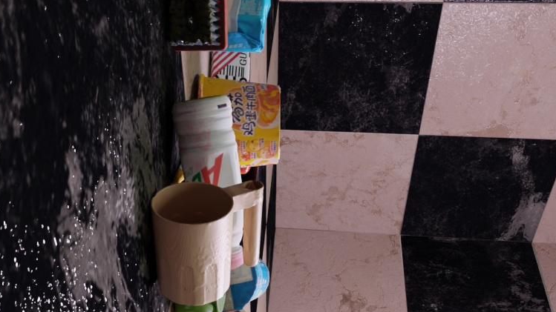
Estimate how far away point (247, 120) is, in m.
0.882
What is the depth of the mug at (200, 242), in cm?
71.7
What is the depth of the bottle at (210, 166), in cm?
77.7
